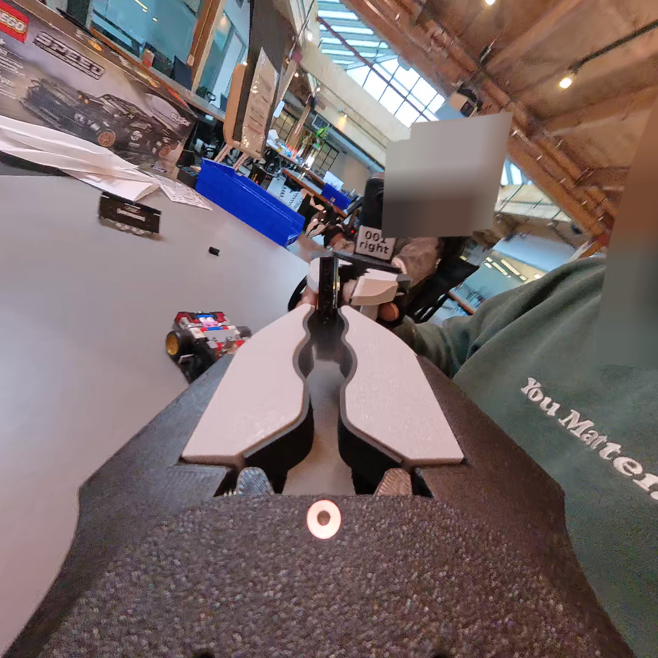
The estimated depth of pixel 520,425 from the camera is 24.4 cm.
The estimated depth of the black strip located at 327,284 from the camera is 13.7 cm.
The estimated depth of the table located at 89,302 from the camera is 23.4 cm.
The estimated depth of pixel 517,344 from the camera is 29.5 cm.
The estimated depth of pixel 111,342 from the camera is 21.8 cm.
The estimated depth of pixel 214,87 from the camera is 462.1 cm.
